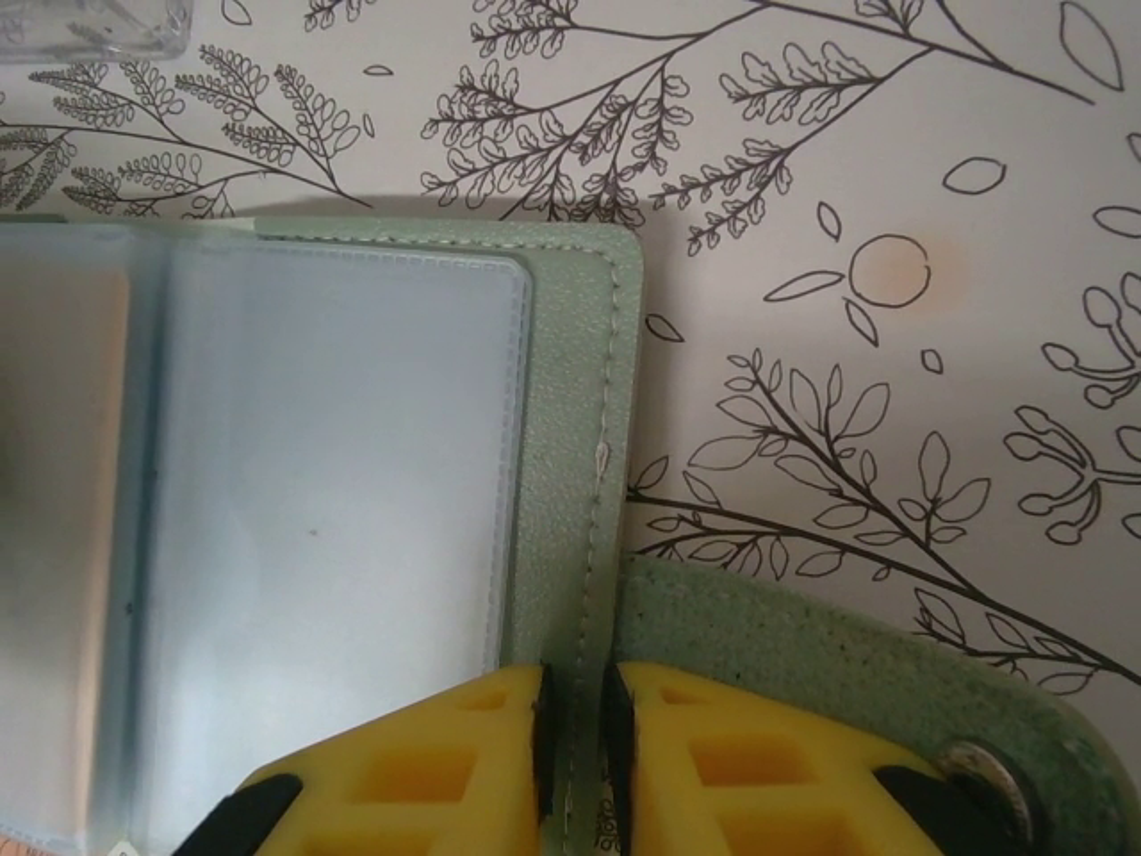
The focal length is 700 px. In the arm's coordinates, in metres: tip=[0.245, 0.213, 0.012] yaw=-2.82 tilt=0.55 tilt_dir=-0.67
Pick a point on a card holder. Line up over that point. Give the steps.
Card holder: pixel (580, 411)
Where the gripper would land: (584, 692)
Error right in the image ~ 0.002 m
Error up in the image ~ 0.037 m
Image right, in the arm's axes = (cos(yaw), sin(yaw)) = (cos(-2.82), sin(-2.82)) = (-0.949, -0.316)
Image up, in the arm's axes = (-sin(yaw), cos(yaw)) = (0.316, -0.949)
Move = error right * image right + error up * image up = 0.002 * (-0.949, -0.316) + 0.037 * (0.316, -0.949) = (0.010, -0.036) m
New position = tip + move = (0.245, 0.213) + (0.010, -0.036) = (0.255, 0.177) m
Distance to move = sqrt(0.010**2 + (-0.036)**2) = 0.037 m
Lined up already (within 0.02 m)? 0.037 >= 0.02, so no
